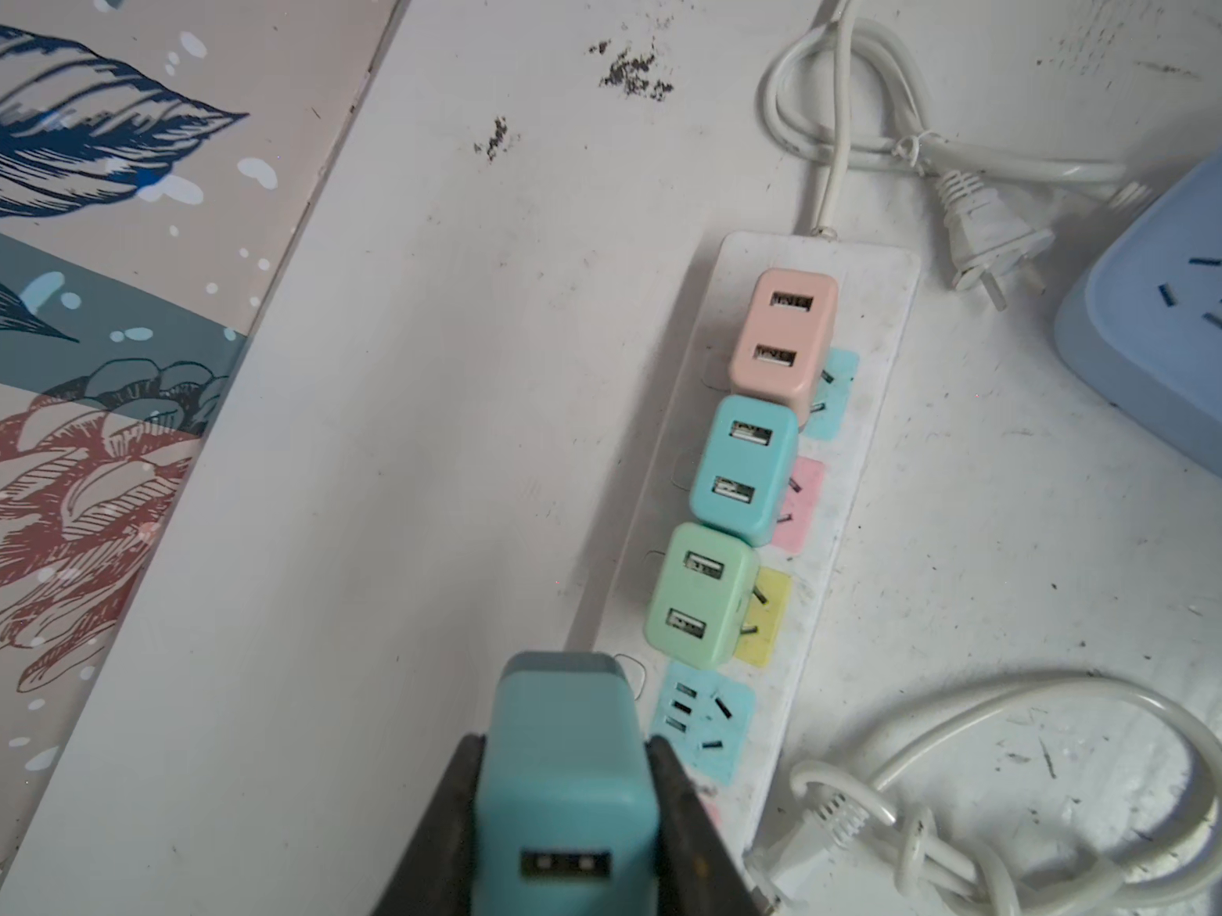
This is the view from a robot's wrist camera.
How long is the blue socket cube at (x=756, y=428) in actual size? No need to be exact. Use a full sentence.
The estimate for the length of the blue socket cube at (x=756, y=428) is 0.04 metres.
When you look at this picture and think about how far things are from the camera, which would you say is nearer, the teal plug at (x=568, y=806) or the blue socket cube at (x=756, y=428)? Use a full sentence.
From the camera's viewpoint, the closer of the teal plug at (x=568, y=806) and the blue socket cube at (x=756, y=428) is the teal plug.
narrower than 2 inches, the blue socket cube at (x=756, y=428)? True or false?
true
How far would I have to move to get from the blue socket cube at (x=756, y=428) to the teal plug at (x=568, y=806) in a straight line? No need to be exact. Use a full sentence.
The distance separating the blue socket cube at (x=756, y=428) and the teal plug at (x=568, y=806) is roughly 0.13 metres.
